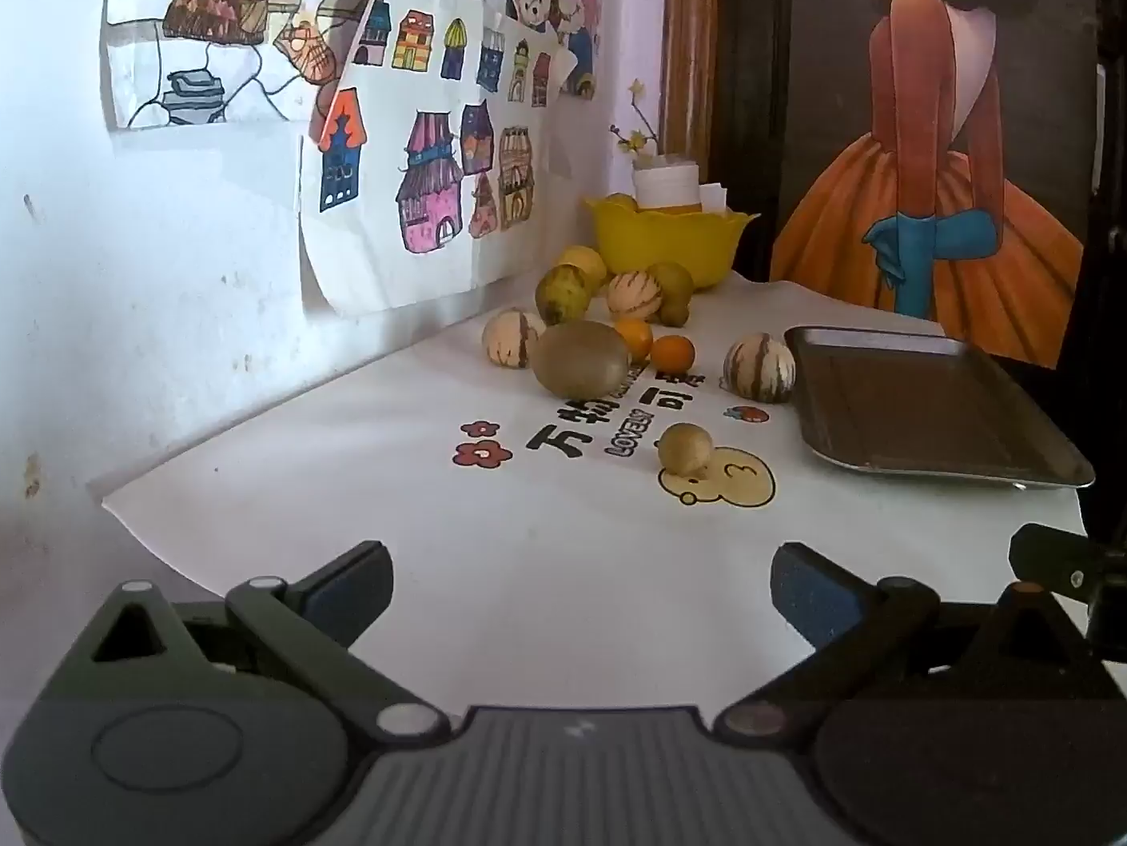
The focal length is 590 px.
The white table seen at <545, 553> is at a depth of 23.7 centimetres.
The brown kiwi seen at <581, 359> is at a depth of 36.7 centimetres.
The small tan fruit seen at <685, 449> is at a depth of 29.3 centimetres.
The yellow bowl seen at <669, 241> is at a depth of 64.5 centimetres.
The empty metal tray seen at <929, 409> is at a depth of 40.0 centimetres.
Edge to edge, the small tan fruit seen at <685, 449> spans 2.9 centimetres.
